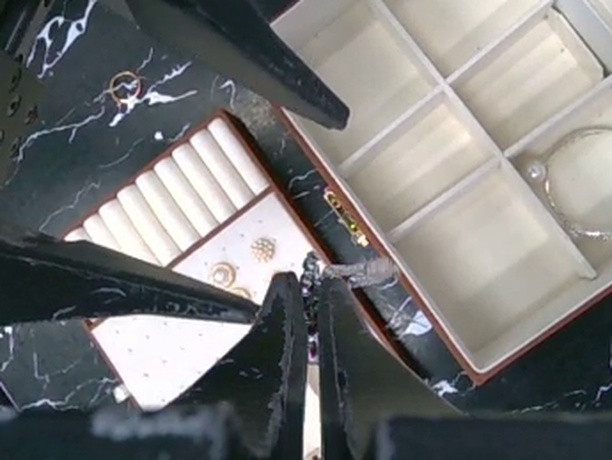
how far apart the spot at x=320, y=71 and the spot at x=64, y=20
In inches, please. Approximately 7.4 in
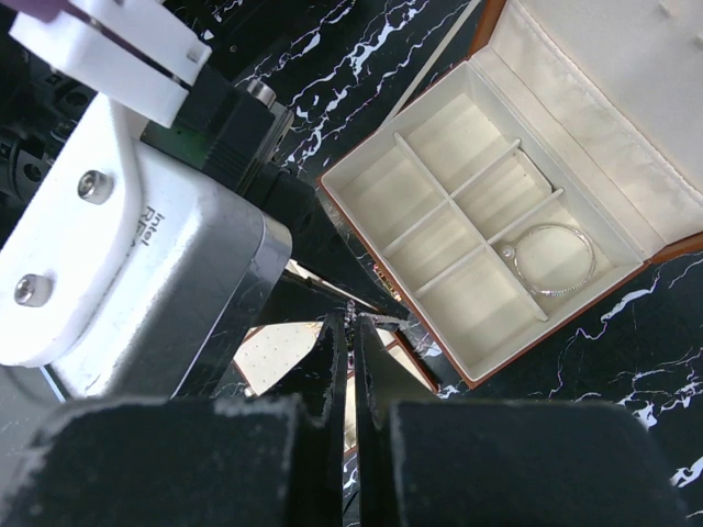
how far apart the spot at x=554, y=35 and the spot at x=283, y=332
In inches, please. Approximately 13.4 in
